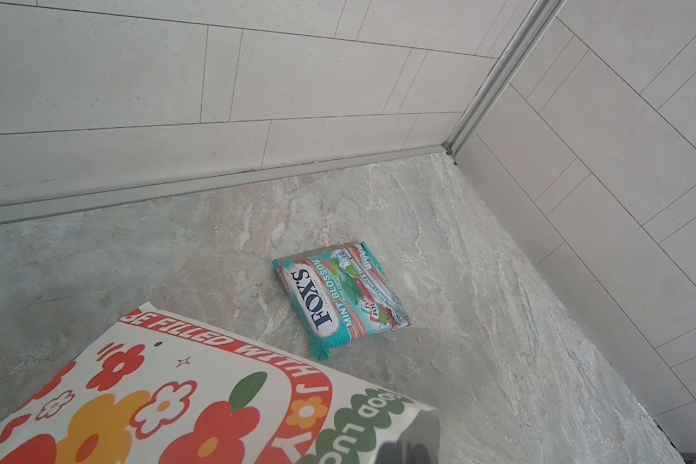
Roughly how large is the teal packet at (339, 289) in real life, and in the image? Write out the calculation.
Physical size ≈ 12.6 cm
Opposite edges: (323, 251), (361, 337)
Size in pixels = √((361 − 323)² + (337 − 251)²) = 94 px
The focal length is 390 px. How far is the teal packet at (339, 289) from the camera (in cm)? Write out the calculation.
Depth = focal length × physical size ÷ size in pixels = 390 × 12.6 ÷ 94 = 52.3 cm
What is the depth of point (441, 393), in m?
0.505
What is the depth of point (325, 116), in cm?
61.2
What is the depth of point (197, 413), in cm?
16.7
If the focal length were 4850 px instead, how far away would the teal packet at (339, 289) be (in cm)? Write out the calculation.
Depth = focal length × physical size ÷ size in pixels = 4850 × 12.6 ÷ 94 = 650.1 cm
